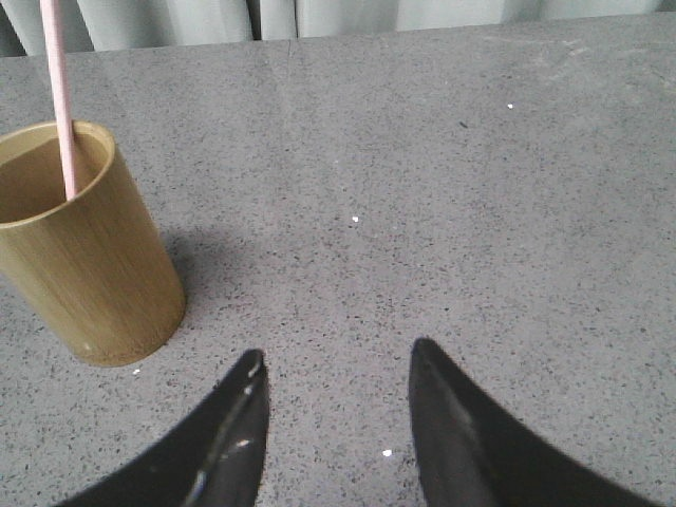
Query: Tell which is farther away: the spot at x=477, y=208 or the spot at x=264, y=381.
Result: spot at x=477, y=208
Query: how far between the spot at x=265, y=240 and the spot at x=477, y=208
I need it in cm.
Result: 16.5
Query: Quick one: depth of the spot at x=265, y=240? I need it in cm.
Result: 39.3
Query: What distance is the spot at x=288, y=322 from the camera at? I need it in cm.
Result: 34.1
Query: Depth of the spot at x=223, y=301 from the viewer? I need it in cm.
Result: 35.6
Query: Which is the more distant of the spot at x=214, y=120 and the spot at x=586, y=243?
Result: spot at x=214, y=120
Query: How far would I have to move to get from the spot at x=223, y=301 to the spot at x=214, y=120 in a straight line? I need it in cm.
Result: 22.1
